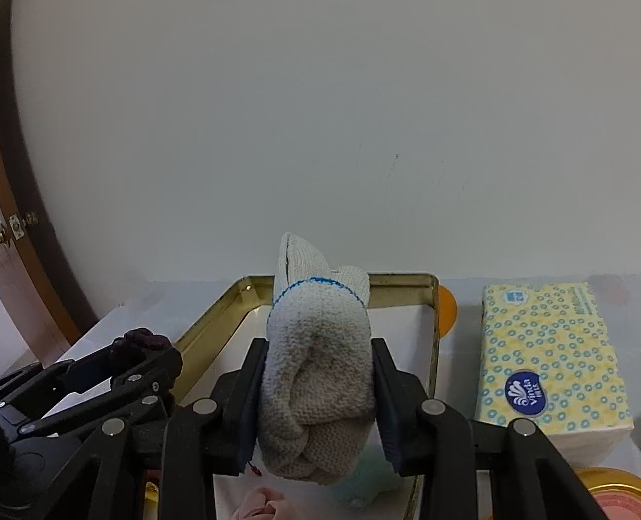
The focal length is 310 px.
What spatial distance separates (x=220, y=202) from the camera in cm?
37.3

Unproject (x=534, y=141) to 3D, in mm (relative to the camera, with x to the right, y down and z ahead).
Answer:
(189, -105, 217)

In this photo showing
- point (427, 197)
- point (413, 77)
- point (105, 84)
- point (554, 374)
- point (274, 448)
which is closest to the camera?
point (274, 448)

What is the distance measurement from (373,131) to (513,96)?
0.440ft

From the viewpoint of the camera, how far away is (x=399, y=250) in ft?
1.062

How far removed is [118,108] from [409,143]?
39.8cm

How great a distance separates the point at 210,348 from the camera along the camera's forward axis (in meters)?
0.270

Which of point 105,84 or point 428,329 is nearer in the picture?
point 428,329

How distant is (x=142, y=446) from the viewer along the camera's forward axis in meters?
0.061

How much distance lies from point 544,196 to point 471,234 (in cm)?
8.6

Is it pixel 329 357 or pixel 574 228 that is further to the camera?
pixel 574 228

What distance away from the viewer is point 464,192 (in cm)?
26.8

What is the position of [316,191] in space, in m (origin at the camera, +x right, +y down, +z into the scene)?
(-0.004, -0.071, 0.322)

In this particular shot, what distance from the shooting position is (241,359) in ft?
0.876

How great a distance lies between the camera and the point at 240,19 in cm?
24.1

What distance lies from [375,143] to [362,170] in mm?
31

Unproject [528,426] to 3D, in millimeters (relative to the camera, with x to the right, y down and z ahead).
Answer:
(56, 44, 61)

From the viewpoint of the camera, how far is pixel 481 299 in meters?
0.272

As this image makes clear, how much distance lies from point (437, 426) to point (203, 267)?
1.416 ft

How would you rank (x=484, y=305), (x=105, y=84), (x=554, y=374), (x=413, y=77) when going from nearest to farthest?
(x=554, y=374) < (x=484, y=305) < (x=413, y=77) < (x=105, y=84)

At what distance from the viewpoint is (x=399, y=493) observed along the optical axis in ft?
0.434

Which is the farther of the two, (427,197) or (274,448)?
(427,197)
